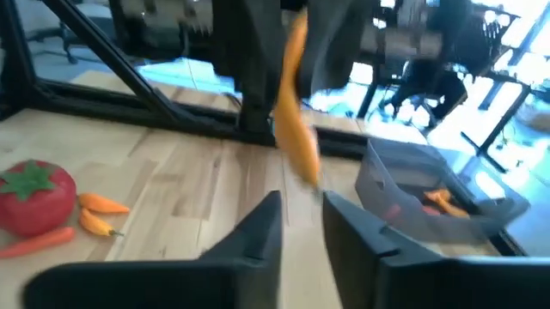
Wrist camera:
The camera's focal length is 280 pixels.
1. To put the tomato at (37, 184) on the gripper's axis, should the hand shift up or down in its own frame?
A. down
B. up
A
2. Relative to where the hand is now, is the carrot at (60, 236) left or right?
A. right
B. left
B
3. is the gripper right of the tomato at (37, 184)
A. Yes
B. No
A
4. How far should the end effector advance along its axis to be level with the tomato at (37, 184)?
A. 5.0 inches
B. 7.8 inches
A
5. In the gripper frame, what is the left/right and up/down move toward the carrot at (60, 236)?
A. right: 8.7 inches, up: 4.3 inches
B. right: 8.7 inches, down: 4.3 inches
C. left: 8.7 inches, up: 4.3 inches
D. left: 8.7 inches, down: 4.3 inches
D
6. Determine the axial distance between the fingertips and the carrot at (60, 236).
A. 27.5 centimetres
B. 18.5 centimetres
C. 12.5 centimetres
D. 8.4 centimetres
C
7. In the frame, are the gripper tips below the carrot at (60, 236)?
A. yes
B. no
B
